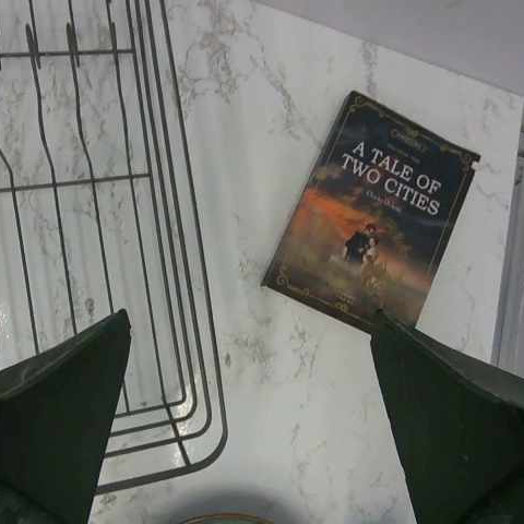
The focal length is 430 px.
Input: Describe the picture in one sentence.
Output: A copy of A Tale of Two Cities lies on a white marbled surface beside a dark wire rack, with two dark gripper fingers at the lower edges.
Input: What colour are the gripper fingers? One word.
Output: Black
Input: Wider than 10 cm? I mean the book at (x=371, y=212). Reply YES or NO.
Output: YES
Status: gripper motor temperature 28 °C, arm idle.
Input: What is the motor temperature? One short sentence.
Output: The gripper motor temperature is 28 °C.
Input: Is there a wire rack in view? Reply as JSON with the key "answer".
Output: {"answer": "yes"}
